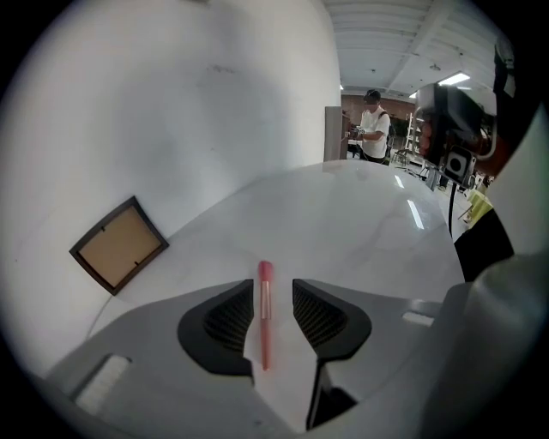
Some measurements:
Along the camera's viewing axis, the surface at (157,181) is 19.1 cm out.
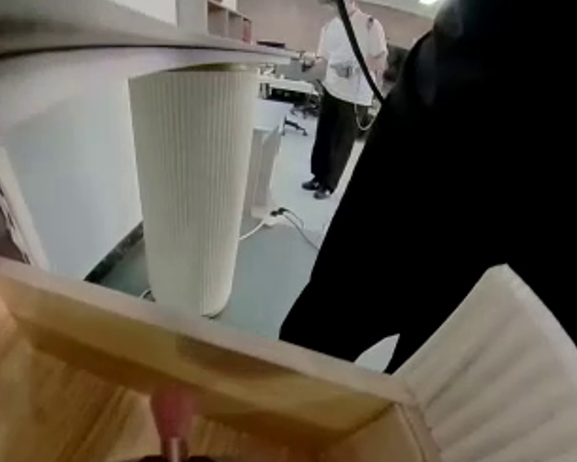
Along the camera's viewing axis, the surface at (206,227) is 67.1 cm out.
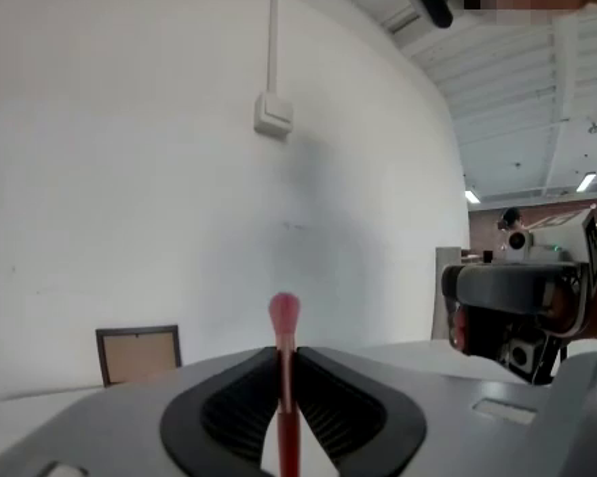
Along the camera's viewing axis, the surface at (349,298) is 59.7 cm out.
